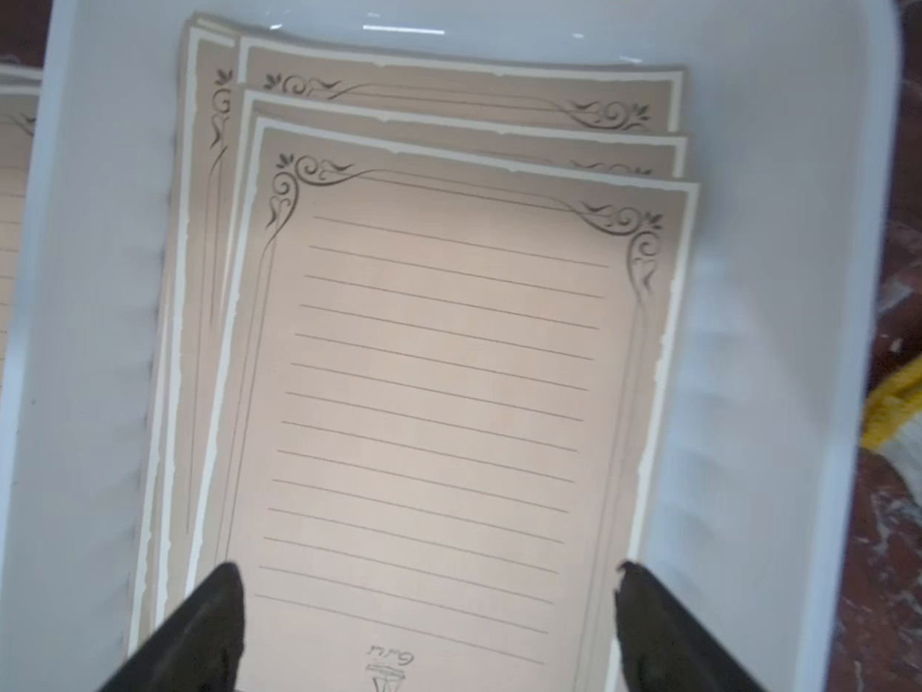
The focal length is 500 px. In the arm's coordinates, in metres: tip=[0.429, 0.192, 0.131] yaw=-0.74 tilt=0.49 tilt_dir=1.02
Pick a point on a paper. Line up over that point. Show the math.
Paper: pixel (455, 299)
Where the gripper would land: (457, 436)
Offset right in the picture ~ -0.001 m
Offset up in the picture ~ 0.053 m
Picture right, in the arm's axes = (cos(yaw), sin(yaw)) = (cos(-0.74), sin(-0.74)) = (0.738, -0.674)
Picture up, in the arm's axes = (-sin(yaw), cos(yaw)) = (0.674, 0.738)
Move = offset right * picture right + offset up * picture up = -0.001 * (0.738, -0.674) + 0.053 * (0.674, 0.738) = (0.035, 0.040) m
New position = tip + move = (0.429, 0.192) + (0.035, 0.040) = (0.464, 0.232) m
Length of the move = sqrt(0.035**2 + 0.040**2) = 0.053 m
Already lined up (within 0.02 m)? 0.053 >= 0.02, so no
